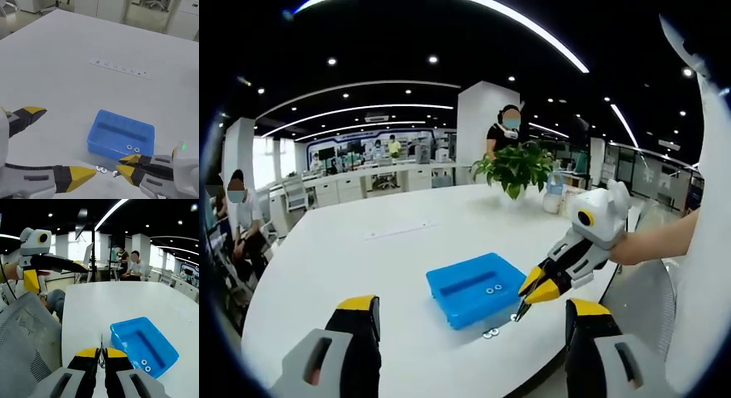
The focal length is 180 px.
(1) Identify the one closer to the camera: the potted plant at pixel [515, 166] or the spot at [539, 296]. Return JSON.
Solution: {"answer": "spot at [539, 296]"}
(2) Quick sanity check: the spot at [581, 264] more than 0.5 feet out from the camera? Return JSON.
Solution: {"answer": true}
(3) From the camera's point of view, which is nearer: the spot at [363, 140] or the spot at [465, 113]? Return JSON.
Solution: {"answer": "spot at [465, 113]"}
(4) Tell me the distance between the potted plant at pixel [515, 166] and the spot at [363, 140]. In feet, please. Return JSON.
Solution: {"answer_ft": 19}
